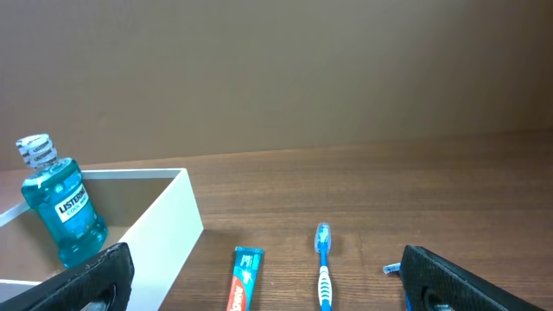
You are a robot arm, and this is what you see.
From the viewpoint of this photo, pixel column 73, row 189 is 34 centimeters away.
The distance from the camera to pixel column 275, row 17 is 51 centimeters.
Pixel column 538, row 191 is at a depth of 40 centimeters.
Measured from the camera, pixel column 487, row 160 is 49 centimeters away.
